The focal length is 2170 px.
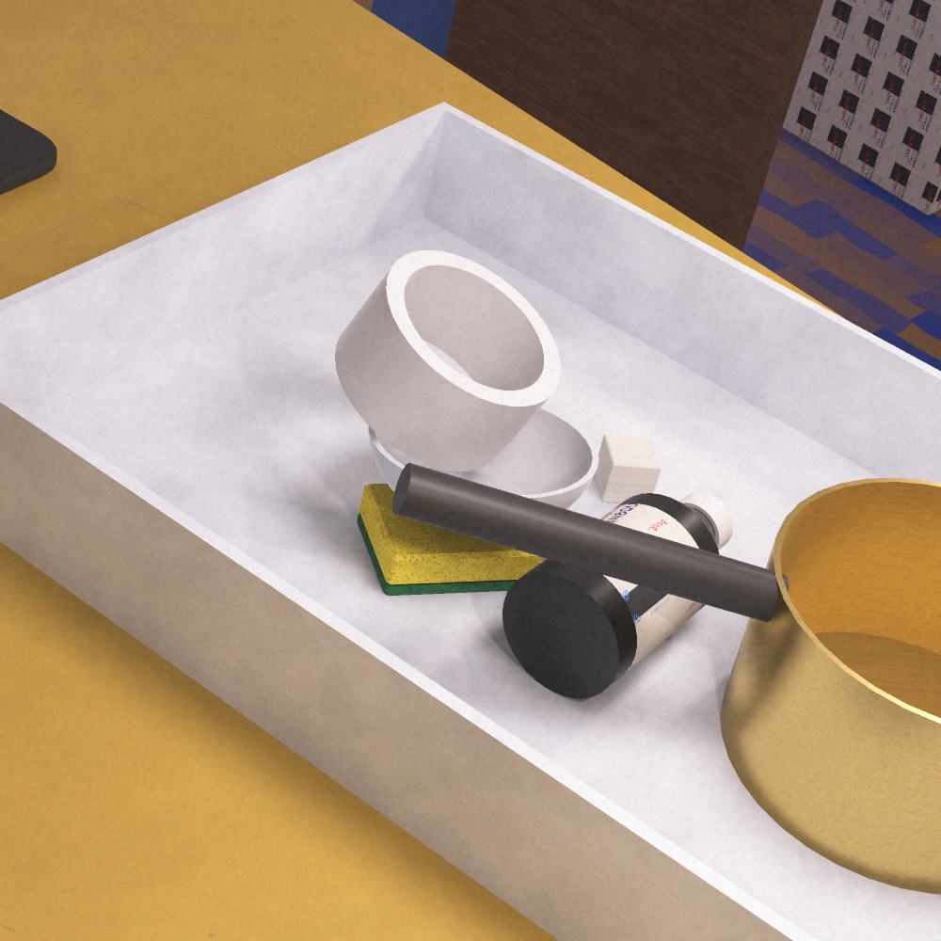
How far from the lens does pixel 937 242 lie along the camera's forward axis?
3425 mm

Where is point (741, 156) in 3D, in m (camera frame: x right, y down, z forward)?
(0.309, -0.358, 2.475)

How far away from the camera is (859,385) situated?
1.151m

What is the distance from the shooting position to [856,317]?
10.461 feet

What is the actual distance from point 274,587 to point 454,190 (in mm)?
440

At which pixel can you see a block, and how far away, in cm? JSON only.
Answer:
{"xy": [626, 468], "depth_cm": 108.6}

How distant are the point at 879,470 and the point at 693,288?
0.467ft

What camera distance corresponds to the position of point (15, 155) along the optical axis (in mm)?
1237

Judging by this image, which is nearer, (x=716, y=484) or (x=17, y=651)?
(x=17, y=651)

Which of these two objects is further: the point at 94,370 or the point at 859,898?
the point at 94,370

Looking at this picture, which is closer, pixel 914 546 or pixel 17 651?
pixel 17 651

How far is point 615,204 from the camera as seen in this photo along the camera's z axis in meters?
1.200

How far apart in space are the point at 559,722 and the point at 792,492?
9.47 inches

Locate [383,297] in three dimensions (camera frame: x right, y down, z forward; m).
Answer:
(-0.039, -0.078, 0.980)

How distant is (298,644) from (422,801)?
82 millimetres

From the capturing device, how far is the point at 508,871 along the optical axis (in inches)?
34.18

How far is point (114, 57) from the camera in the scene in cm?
137.3

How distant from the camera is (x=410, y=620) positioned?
0.997 metres
